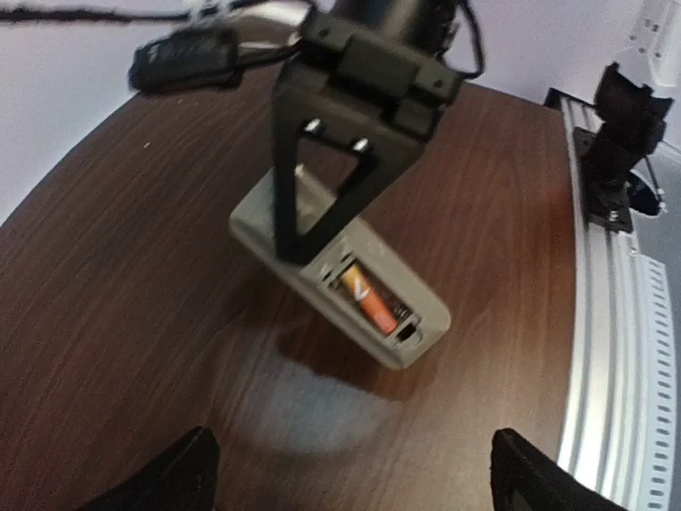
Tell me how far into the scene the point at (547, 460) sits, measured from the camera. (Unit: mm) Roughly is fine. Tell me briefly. Roughly 70 mm.
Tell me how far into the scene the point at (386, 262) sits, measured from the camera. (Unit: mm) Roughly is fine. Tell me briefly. 182 mm.
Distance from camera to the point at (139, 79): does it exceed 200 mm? nope
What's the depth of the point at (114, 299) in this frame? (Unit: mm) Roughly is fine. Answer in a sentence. It's about 285 mm away.
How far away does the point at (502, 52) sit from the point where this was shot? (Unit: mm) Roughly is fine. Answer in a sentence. It's 481 mm away.
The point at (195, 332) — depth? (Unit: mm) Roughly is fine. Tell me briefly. Maybe 269 mm.
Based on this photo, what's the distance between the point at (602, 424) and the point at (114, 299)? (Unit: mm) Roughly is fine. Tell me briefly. Roughly 439 mm.
